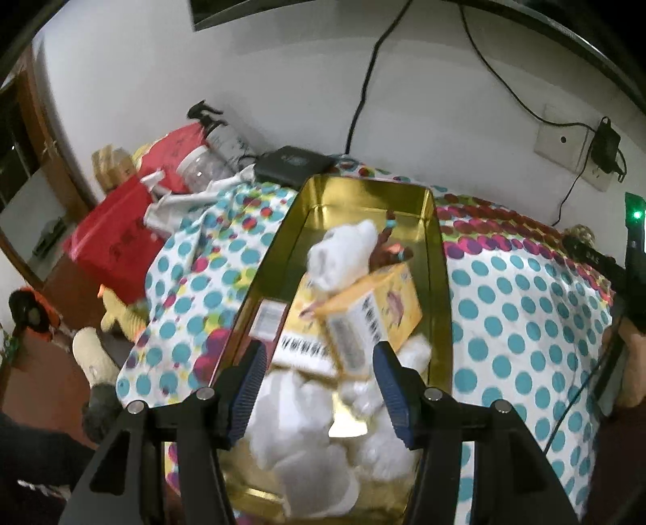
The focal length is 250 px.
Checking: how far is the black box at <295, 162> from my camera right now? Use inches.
about 15.0 inches
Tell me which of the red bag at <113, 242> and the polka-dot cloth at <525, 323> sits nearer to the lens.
the polka-dot cloth
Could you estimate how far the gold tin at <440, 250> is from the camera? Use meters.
about 0.204 meters
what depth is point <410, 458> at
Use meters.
about 0.119 meters
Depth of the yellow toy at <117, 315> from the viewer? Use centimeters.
about 36.9 centimeters
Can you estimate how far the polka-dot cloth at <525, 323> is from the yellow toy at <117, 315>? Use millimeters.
about 651 millimeters
